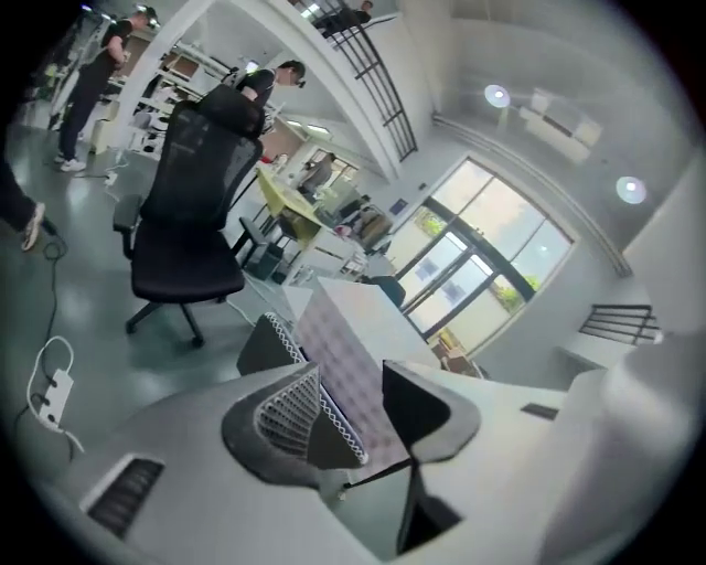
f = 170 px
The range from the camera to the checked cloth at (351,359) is 0.54 metres.
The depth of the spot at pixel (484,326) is 3.04 metres.
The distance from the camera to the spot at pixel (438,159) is 3.63 metres.
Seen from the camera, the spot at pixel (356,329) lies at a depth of 0.56 metres.
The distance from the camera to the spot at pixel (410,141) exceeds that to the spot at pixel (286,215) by 1.62 metres.
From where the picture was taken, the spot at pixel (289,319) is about 1.43 metres away.
